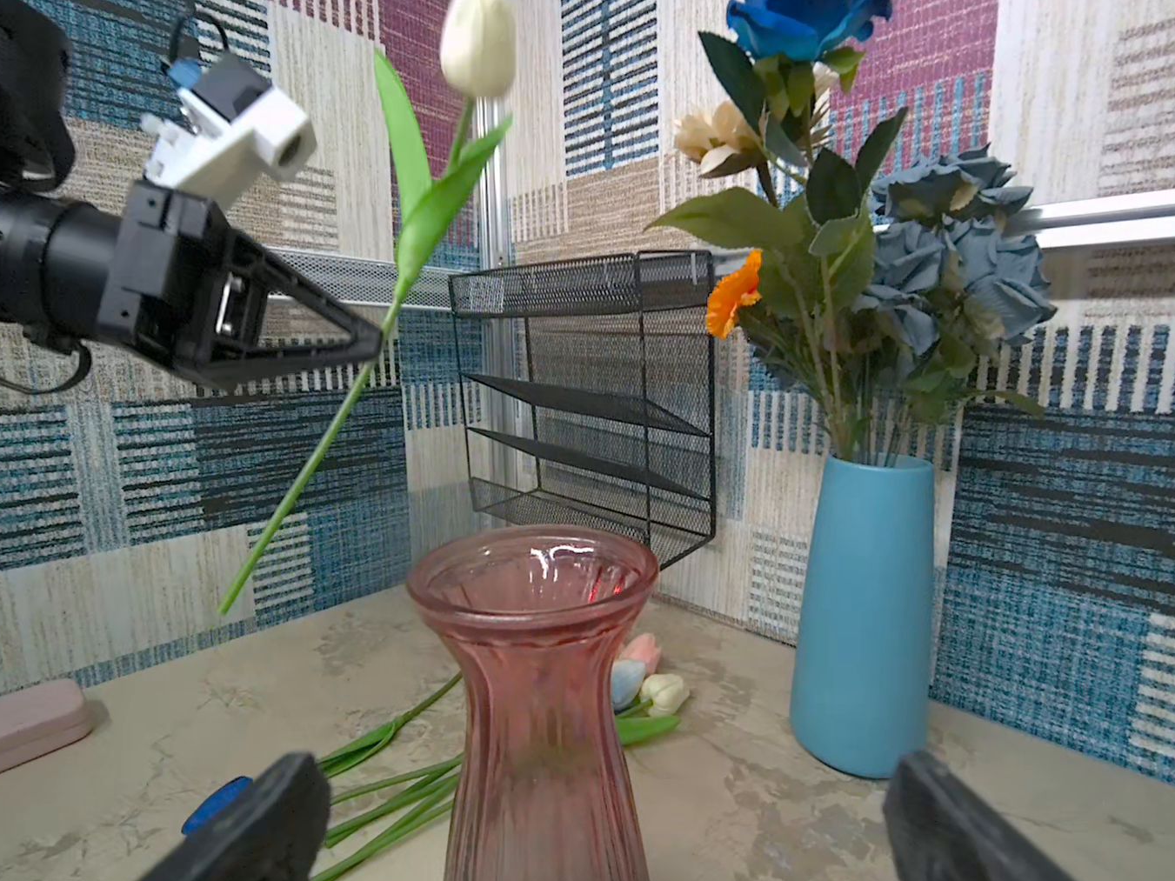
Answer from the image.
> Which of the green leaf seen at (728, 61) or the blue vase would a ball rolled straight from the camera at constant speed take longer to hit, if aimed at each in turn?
the blue vase
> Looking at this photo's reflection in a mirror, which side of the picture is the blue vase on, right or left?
left
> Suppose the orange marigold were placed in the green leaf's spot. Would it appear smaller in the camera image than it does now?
no
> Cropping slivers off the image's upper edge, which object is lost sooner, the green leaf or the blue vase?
the green leaf
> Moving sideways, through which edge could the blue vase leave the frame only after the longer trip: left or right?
left
